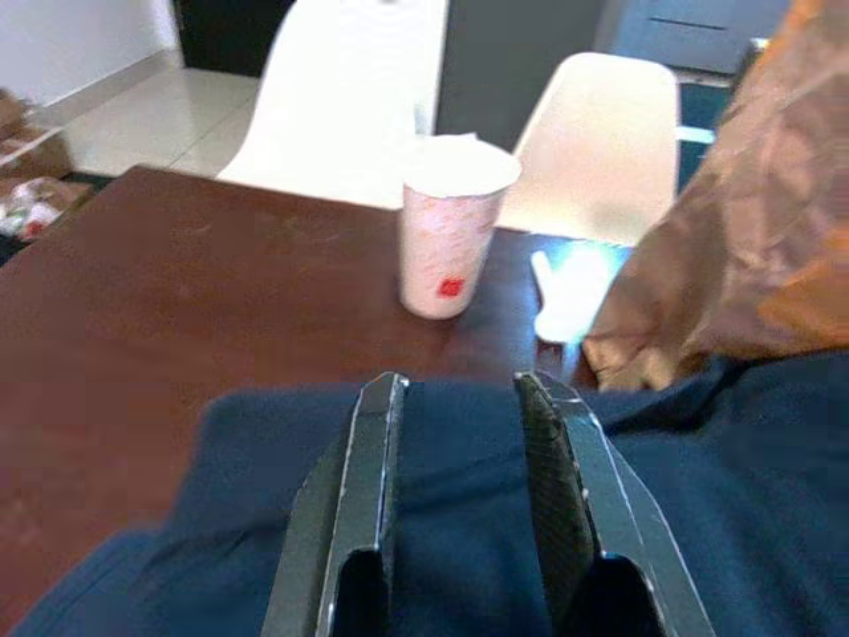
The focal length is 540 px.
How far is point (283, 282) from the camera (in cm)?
43.2
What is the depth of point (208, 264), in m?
0.447
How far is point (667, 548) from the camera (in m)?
0.067
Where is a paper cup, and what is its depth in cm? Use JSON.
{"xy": [441, 284], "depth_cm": 38.0}
